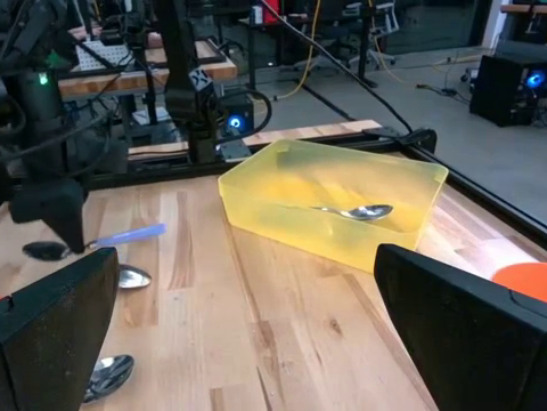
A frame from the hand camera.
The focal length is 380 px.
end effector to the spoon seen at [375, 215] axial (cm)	36
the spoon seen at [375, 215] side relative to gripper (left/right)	right
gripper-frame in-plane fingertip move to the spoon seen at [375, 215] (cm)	right 19, down 13
